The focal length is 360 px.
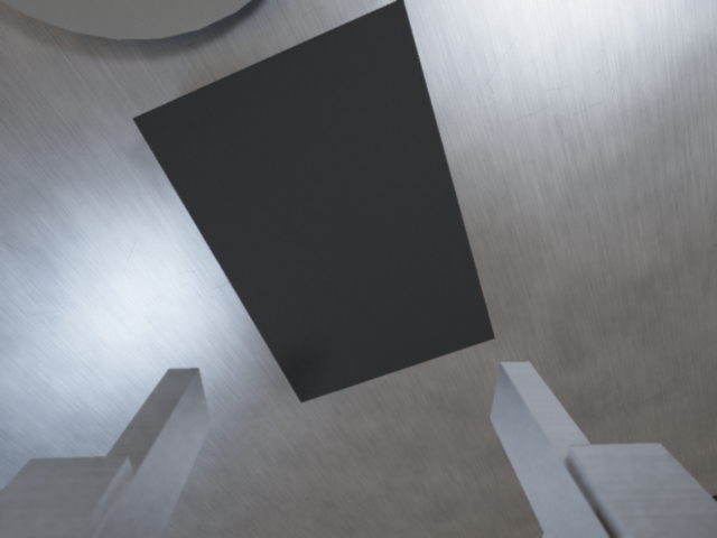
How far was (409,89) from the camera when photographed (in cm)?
16.9

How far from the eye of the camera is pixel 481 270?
0.818ft

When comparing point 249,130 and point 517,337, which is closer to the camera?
point 249,130

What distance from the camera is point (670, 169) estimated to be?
0.745 ft

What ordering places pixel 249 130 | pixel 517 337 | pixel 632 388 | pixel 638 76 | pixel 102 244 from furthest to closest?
pixel 632 388
pixel 517 337
pixel 102 244
pixel 638 76
pixel 249 130

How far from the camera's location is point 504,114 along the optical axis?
0.210 meters

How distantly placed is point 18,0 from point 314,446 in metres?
0.333

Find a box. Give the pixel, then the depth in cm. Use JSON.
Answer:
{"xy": [329, 204], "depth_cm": 18.9}

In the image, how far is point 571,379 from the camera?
0.959 feet

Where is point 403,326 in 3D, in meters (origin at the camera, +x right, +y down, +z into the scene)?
(0.028, 0.036, 0.222)

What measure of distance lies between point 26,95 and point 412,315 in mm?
246

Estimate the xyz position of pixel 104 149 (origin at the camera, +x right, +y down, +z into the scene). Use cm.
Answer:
(-14.6, -6.9, 20.7)

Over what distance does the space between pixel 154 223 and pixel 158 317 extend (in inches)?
2.72

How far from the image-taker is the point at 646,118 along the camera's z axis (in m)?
0.214

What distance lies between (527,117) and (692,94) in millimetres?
97

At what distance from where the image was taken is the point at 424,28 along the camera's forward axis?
19.1 centimetres

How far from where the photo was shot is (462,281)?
0.693 ft

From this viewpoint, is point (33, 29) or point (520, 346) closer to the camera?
point (33, 29)
